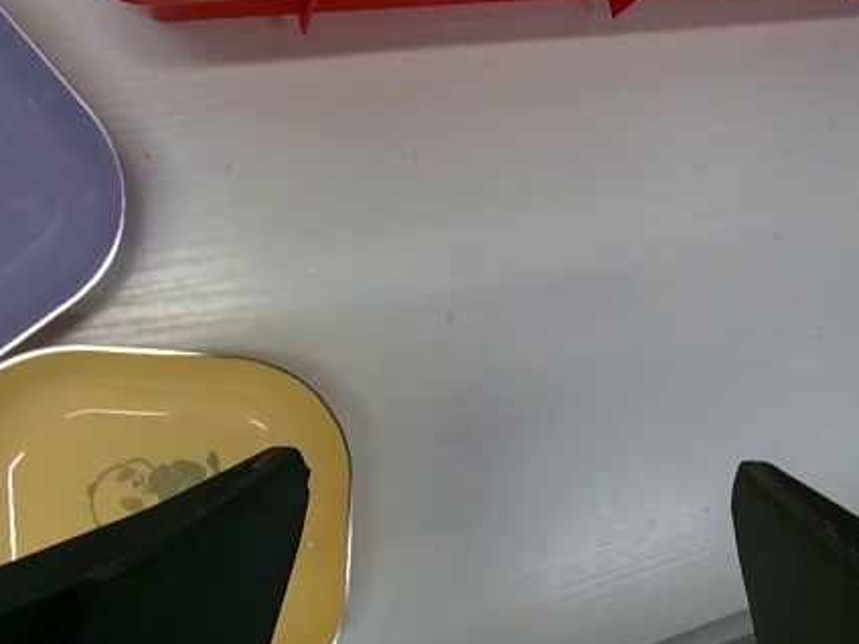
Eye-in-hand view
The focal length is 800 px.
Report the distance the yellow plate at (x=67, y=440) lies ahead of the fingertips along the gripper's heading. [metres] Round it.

0.09

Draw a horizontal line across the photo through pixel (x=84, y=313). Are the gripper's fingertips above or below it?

below

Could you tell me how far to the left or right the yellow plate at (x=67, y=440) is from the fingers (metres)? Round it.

0.18 to the left

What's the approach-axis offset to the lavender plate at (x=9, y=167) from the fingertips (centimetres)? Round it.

16

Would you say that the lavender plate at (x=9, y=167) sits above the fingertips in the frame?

yes

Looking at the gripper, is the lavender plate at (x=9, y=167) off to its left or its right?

left

